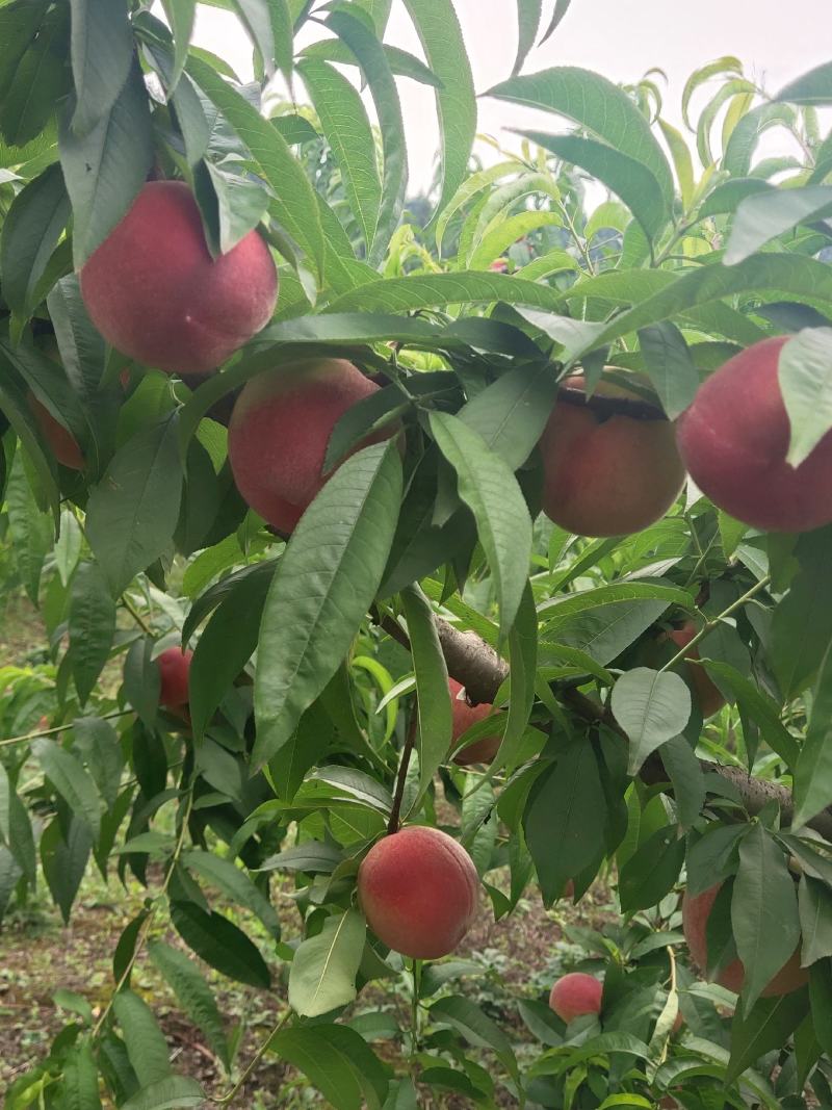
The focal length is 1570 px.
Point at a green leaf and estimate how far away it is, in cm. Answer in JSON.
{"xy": [322, 593], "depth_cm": 58.8}
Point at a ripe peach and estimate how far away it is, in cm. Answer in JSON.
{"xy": [177, 285], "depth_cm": 61.3}
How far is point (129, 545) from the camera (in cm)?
71.0
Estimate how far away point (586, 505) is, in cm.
68.0
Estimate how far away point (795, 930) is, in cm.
86.6
